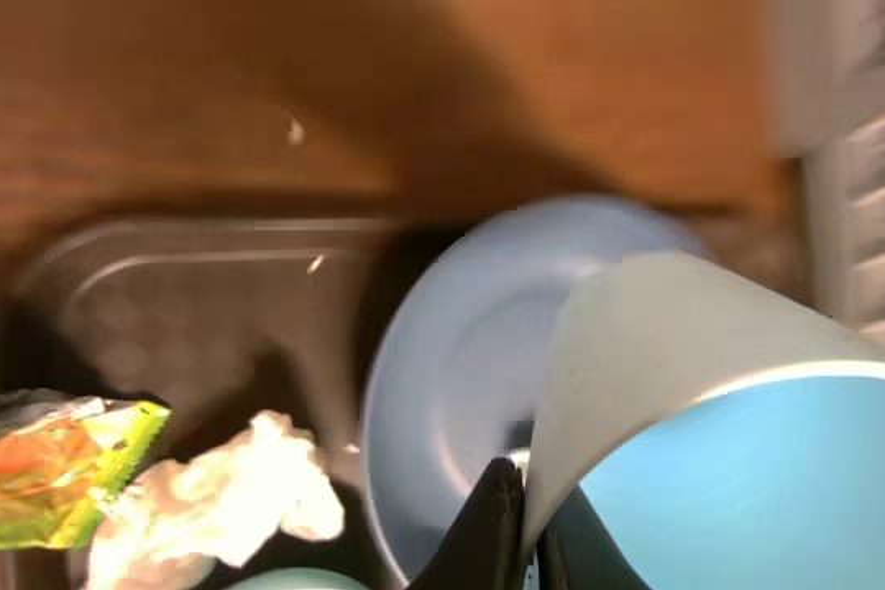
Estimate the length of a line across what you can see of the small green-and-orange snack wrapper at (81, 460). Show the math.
Physical size ≈ 5.3 cm
Endpoints: (81, 398), (81, 546)
Apparent size = 546 - 398 = 148 px
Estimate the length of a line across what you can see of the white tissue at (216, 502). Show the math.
Physical size ≈ 8.5 cm
Endpoints: (92, 546), (324, 465)
Apparent size = sqrt((324 - 92)^2 + (546 - 465)^2) = 246 px
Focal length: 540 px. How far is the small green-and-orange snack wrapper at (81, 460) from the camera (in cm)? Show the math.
Depth = focal length * physical size / apparent size = 540 * 5.3 / 148 = 19.3 cm
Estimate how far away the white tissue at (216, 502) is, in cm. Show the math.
Depth = focal length * physical size / apparent size = 540 * 8.5 / 246 = 18.7 cm
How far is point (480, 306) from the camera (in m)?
0.268
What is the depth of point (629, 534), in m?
0.120
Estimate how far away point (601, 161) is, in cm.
30.6
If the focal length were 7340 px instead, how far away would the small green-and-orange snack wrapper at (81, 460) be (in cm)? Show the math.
Depth = focal length * physical size / apparent size = 7340 * 5.3 / 148 = 262.9 cm
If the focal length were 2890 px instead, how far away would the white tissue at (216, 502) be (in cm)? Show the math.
Depth = focal length * physical size / apparent size = 2890 * 8.5 / 246 = 99.9 cm
